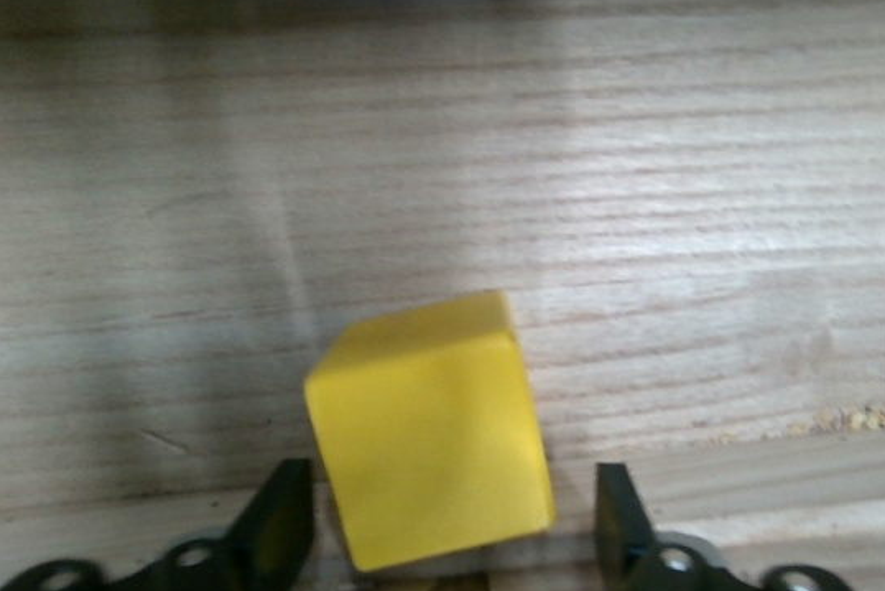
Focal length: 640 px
Lining up the fingers on the yellow block at pixel (x=418, y=395) means moving them 8 mm left and 32 mm up.
